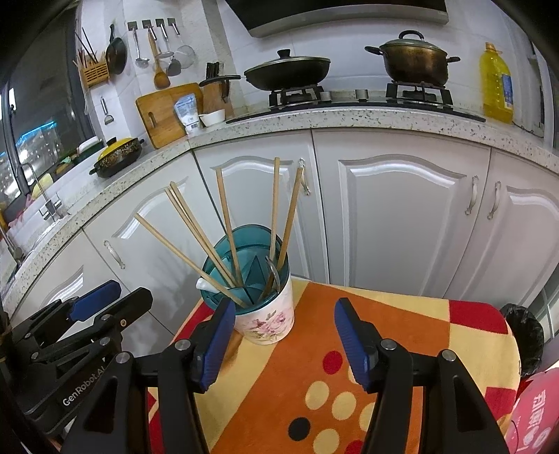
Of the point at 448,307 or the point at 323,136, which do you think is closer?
the point at 448,307

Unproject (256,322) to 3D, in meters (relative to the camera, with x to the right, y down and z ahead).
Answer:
(-0.029, 0.089, 0.245)

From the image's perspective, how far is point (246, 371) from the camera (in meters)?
0.279

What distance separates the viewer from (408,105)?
372mm

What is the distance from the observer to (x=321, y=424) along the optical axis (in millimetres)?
199

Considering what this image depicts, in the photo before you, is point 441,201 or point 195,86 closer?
point 441,201

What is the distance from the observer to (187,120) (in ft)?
2.621

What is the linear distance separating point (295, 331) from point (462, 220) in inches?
19.42

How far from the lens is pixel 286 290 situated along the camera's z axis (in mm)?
252

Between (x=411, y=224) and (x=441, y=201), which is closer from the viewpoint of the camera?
(x=441, y=201)

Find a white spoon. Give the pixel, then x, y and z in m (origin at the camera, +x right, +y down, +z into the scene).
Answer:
(206,285), at (-0.091, 0.046, 0.248)

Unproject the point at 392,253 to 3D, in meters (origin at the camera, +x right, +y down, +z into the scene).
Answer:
(0.334, 0.017, 0.588)

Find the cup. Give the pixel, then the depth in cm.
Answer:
[266, 307], 23.3 cm

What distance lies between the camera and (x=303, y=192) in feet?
1.953

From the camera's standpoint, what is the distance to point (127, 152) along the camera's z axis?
2.221ft

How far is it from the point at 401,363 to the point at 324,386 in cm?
22.7

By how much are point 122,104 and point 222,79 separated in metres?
0.629

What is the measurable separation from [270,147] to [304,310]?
431 millimetres

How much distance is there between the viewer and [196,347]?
0.075 m
